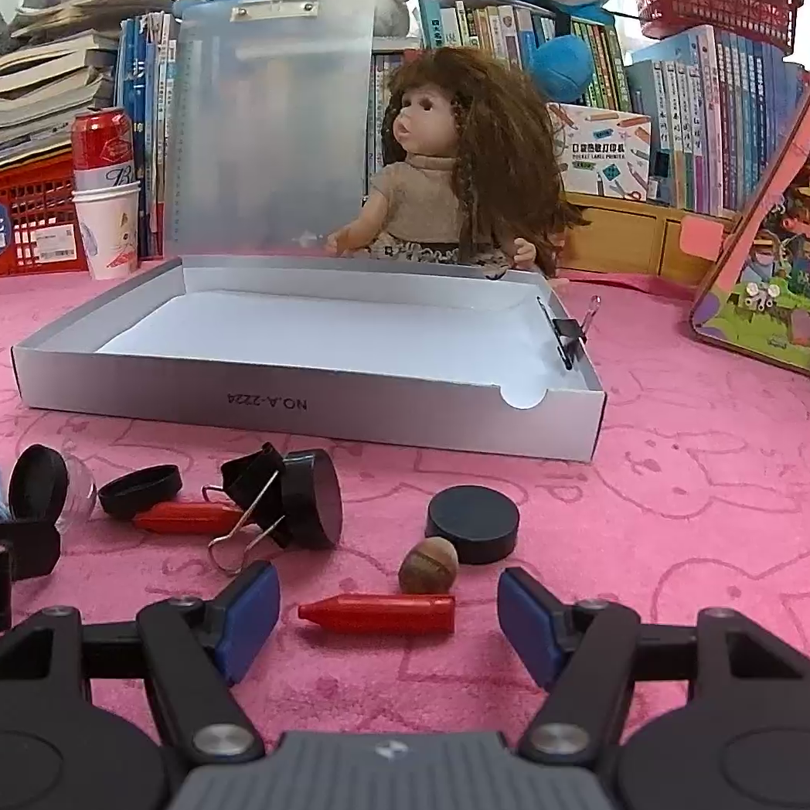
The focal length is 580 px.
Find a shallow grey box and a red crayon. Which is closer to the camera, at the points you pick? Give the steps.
Shallow grey box: at (308, 346), depth ~ 36.2 cm
Red crayon: at (351, 614), depth ~ 16.2 cm
Compare the depths: 16.2 < 36.2
Closer to the camera: red crayon
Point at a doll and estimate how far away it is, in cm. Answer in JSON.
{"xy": [467, 189], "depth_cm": 46.7}
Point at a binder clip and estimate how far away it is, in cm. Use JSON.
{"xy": [286, 496], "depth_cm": 18.1}
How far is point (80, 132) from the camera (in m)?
0.46
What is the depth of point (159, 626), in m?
0.08
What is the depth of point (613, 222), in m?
0.55
